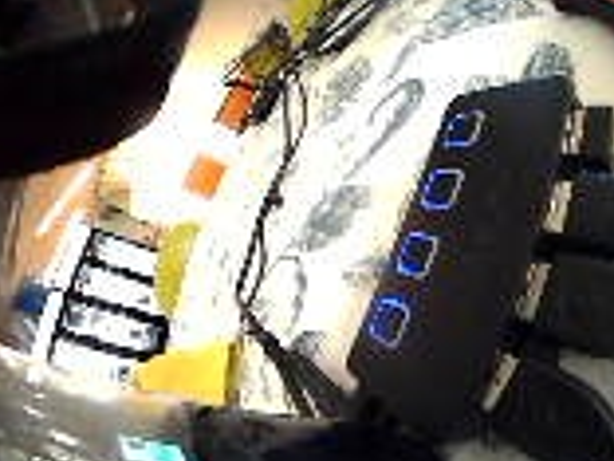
Operator: How far is pixel (482, 265) from me, looking through this camera, in millimeters?
Robot: 55 mm.
Operator: Find which of pixel (297, 258) and pixel (486, 147) lies farther from the camera.
Robot: Pixel (297, 258).
Operator: Can you see whether pixel (336, 116) or pixel (407, 53) is farther from the camera?
Robot: Pixel (336, 116).
Operator: camera to pixel (434, 234) distance pls
I need it in millimeters.
Robot: 71 mm.
Operator: Let me check the distance from pixel (486, 147) to pixel (293, 226). I need it in millimeters.
Robot: 132 mm.
Operator: At what distance from the camera does pixel (293, 226) appear, in millimeters?
Robot: 185 mm.
